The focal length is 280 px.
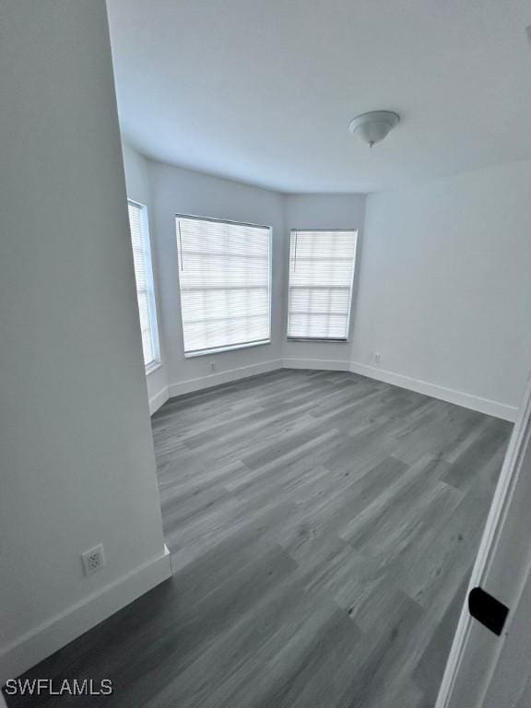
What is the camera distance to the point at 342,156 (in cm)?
250

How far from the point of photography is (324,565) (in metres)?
1.45

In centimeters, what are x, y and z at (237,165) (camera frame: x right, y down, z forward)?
(-29, -192, 281)

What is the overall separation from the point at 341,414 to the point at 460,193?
271 cm

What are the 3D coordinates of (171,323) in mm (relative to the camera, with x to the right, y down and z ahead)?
(-1115, -364, 3258)

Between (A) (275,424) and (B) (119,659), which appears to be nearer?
(B) (119,659)

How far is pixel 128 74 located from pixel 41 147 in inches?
47.1

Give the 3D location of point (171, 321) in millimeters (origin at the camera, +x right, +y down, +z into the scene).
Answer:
(-1104, -386, 3260)

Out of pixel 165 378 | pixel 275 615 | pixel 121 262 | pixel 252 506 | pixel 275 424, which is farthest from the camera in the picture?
pixel 165 378

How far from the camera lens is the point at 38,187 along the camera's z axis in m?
0.81

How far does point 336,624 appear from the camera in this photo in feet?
3.92

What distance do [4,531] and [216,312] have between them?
2.98 meters

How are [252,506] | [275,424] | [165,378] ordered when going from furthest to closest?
[165,378]
[275,424]
[252,506]

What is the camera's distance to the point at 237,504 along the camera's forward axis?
1.82m

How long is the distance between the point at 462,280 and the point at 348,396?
1826mm

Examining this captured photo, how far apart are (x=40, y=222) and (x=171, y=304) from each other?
8.01 ft

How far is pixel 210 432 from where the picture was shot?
8.73 ft

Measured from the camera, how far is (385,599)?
4.25ft

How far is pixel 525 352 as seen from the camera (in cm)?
273

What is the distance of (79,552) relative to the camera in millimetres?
1095

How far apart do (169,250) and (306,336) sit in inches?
93.2

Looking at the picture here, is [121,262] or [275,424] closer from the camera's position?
[121,262]

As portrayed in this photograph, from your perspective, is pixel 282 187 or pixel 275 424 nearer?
pixel 275 424
